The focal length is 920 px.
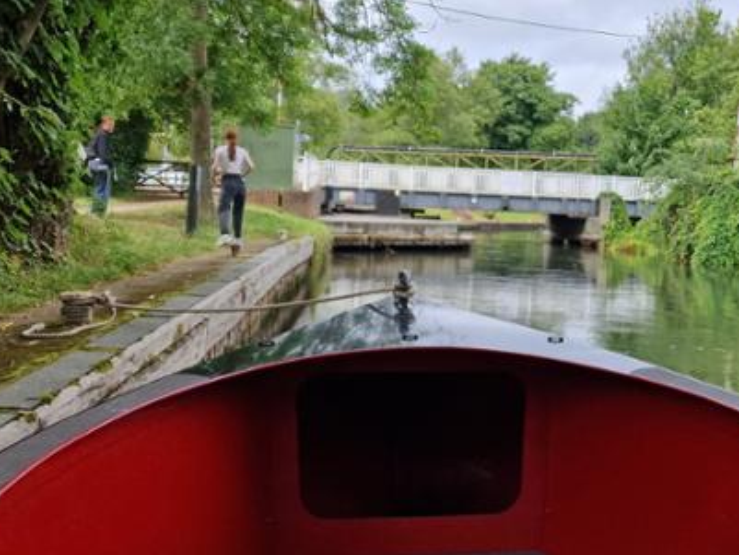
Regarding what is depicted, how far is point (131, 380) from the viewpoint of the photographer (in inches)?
202

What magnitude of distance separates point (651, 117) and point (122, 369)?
4082cm

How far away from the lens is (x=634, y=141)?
4131 cm

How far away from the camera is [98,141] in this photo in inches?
501

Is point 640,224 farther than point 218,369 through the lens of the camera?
Yes

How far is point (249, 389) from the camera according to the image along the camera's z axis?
2872 mm

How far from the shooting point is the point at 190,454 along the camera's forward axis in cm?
257

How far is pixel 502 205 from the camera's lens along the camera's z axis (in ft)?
109

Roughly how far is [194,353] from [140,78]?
9.20 meters

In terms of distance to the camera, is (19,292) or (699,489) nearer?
(699,489)

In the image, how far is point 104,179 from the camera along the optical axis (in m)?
12.7

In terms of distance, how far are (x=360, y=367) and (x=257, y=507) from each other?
54 cm

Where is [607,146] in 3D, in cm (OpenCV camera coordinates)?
(1120, -618, 4231)

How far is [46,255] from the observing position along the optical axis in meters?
8.56

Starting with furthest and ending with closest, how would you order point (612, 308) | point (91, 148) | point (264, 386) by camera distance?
1. point (612, 308)
2. point (91, 148)
3. point (264, 386)

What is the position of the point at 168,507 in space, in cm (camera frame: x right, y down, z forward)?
(-51, 59, 246)

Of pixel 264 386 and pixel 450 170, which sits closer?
pixel 264 386

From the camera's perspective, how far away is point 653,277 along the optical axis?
2287 cm

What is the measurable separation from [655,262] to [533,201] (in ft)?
21.1

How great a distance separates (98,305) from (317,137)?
120ft

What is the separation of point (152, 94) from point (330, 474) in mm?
14055

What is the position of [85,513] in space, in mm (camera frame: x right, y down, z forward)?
(-606, 508, 2078)

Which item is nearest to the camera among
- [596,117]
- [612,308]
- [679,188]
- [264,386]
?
[264,386]
